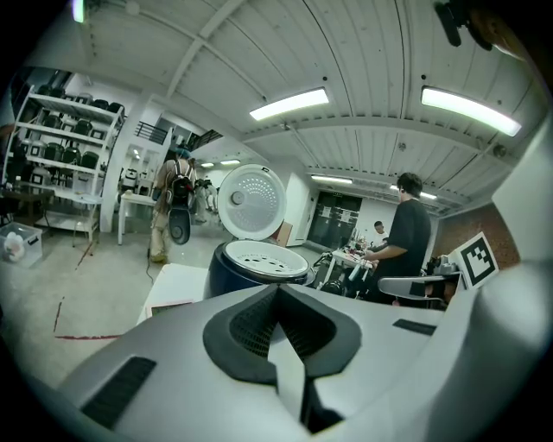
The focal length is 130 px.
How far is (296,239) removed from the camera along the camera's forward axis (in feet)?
14.972

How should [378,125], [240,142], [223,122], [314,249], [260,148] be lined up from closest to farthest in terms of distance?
[378,125], [223,122], [240,142], [260,148], [314,249]

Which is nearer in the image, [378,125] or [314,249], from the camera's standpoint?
[378,125]

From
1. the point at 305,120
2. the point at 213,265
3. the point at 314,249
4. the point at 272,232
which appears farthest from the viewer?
the point at 314,249

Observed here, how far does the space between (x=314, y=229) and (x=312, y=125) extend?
142.04 inches

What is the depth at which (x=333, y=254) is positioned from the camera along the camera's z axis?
1830 mm

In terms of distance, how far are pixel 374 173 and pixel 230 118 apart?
3.867 metres

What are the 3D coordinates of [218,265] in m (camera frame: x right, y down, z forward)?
(-0.122, 0.093, 0.246)

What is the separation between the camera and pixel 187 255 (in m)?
1.946

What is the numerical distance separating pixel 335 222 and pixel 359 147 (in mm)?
2757

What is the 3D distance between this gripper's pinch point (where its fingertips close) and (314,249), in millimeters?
4940

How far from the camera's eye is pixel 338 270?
1.829m

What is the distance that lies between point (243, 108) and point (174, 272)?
2.898 m

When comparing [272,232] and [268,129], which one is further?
[268,129]

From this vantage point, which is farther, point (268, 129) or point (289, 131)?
point (268, 129)

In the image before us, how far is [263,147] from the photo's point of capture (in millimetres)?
3508

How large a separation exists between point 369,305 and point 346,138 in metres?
2.962

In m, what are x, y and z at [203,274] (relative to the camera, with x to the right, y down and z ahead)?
(-0.319, 0.235, 0.494)

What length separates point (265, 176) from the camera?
45.9 centimetres

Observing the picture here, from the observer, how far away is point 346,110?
150.1 centimetres

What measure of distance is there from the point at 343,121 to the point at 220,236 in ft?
11.684

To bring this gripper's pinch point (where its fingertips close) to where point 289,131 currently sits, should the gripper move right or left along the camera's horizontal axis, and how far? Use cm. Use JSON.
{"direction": "right", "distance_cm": 21.0}

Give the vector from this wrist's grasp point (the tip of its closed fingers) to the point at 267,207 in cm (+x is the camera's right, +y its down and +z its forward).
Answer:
(-4.7, -10.2, 38.1)

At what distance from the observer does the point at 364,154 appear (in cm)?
239.1

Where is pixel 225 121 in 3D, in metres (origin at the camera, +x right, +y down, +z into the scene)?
(-1.226, -2.360, 2.538)

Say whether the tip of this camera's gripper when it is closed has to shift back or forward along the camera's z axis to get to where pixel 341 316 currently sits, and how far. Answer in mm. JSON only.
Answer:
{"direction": "back", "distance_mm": 51}

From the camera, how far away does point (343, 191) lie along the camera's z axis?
14.136 ft
